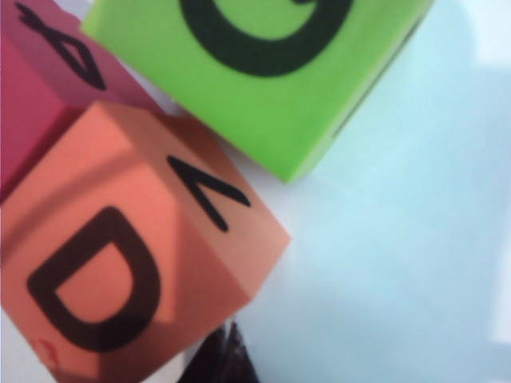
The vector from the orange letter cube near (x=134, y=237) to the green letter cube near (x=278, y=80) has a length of 4.1 cm.
